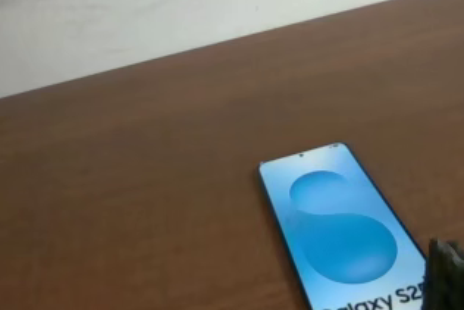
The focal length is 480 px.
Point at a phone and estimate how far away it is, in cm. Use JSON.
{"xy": [357, 257], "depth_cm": 29.1}
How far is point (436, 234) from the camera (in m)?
0.30
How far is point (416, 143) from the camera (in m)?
0.38
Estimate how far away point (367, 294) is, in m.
0.27
